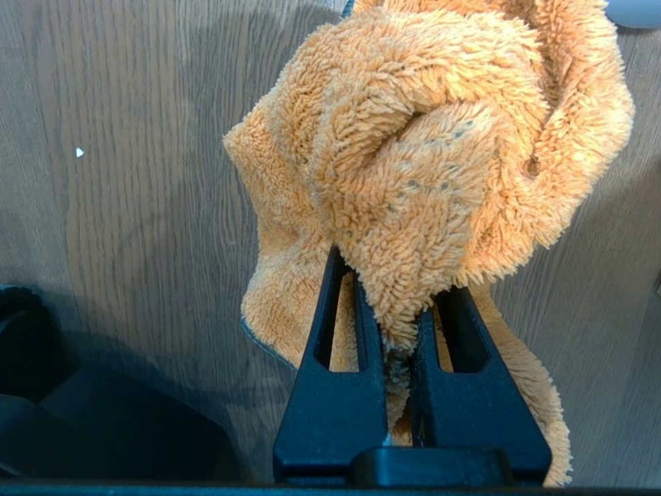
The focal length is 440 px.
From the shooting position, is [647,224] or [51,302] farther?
[51,302]

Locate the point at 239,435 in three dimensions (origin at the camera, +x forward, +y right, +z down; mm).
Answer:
(548, -111, 229)

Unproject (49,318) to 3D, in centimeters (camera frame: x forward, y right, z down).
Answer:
(49.4, -30.4, 7.7)

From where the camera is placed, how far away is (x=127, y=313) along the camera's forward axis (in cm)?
48.5

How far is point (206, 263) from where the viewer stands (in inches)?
17.75

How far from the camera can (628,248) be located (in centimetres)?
39.5

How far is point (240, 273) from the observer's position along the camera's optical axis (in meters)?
0.453

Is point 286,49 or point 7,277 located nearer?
point 286,49

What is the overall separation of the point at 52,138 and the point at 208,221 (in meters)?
0.153

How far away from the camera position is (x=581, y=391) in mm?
476

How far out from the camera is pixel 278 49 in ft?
1.184

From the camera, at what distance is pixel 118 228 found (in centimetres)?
44.2

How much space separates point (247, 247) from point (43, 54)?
23.3 centimetres

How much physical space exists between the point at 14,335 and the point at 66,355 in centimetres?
8.6

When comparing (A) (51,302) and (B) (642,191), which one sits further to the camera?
(A) (51,302)

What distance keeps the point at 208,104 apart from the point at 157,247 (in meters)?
0.153

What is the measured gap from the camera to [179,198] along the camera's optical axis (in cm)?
42.4

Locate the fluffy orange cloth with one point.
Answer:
(432,151)
